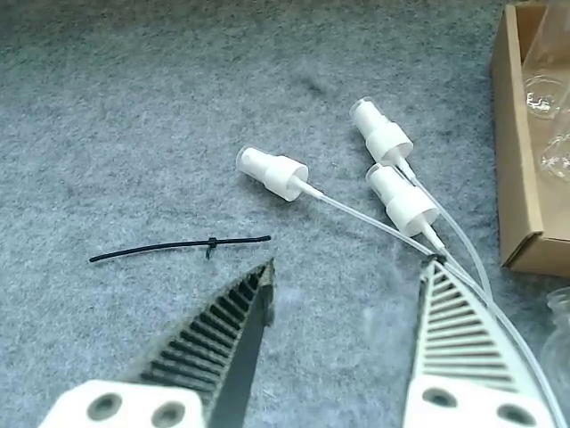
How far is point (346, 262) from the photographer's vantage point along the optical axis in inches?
8.51

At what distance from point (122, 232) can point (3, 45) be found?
0.260 metres

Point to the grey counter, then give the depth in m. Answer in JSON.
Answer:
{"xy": [108, 106], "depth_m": 0.306}

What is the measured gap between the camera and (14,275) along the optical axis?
246 millimetres

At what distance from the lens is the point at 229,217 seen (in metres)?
0.242

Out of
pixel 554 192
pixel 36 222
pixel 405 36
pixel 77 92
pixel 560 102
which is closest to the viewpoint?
pixel 554 192

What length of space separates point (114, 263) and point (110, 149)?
0.090 m

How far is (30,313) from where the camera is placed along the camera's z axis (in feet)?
0.760

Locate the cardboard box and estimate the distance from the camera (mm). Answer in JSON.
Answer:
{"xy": [516, 177], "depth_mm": 189}

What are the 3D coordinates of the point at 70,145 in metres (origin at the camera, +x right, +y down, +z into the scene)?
(-0.154, -0.049, 0.292)

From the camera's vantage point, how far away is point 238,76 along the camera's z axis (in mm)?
300

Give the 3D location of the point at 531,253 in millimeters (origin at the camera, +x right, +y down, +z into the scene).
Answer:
(109, 17, 178)

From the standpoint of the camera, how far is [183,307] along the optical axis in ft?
0.718

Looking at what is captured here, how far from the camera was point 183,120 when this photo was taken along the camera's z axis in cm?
28.6

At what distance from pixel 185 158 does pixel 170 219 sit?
0.047 meters

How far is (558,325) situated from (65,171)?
30.4 centimetres

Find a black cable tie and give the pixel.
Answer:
[212,242]

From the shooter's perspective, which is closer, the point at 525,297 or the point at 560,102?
the point at 525,297

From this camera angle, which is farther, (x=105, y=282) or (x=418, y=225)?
(x=105, y=282)

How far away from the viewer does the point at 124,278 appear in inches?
9.18
